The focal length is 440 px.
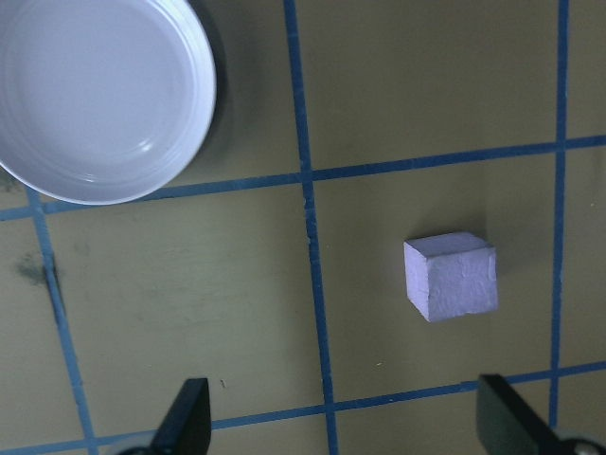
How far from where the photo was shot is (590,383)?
467 mm

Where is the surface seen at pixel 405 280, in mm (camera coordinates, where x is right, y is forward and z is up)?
(94, 423, -53)

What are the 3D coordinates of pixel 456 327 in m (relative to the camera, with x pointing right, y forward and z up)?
(0.149, 0.440, -0.103)

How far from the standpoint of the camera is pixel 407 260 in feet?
1.351

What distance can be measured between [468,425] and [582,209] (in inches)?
9.90

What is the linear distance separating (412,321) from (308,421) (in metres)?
0.148

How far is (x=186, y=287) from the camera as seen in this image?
16.12 inches

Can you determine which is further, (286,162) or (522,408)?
(286,162)

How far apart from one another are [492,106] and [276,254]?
0.239 m

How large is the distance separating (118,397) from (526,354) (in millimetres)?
414

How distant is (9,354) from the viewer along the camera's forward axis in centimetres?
40.9

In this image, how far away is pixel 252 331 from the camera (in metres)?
0.424

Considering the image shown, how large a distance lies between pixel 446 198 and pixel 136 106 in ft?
0.944

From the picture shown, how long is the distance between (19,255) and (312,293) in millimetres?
268

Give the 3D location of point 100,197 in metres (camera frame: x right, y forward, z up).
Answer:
(-0.172, 0.364, 0.023)

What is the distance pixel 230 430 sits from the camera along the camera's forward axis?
1.458 feet

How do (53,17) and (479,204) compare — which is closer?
(53,17)

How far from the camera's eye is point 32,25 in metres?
0.348

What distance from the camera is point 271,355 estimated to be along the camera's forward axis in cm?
43.1

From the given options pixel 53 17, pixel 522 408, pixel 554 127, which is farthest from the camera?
pixel 554 127

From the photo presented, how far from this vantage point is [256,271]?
16.20 inches

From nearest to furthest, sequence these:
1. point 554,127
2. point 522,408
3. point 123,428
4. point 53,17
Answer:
1. point 522,408
2. point 53,17
3. point 554,127
4. point 123,428

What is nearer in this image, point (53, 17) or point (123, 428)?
point (53, 17)
